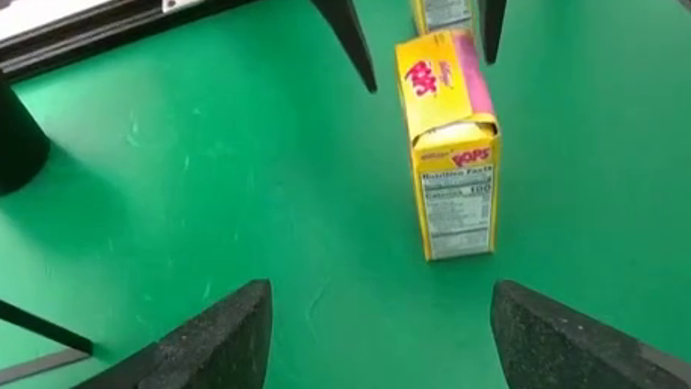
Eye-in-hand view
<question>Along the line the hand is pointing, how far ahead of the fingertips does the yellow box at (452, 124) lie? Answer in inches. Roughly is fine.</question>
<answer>Roughly 5 inches ahead of the tips.</answer>
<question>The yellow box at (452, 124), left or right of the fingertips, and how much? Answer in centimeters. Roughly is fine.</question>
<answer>Probably 4 centimeters right.</answer>
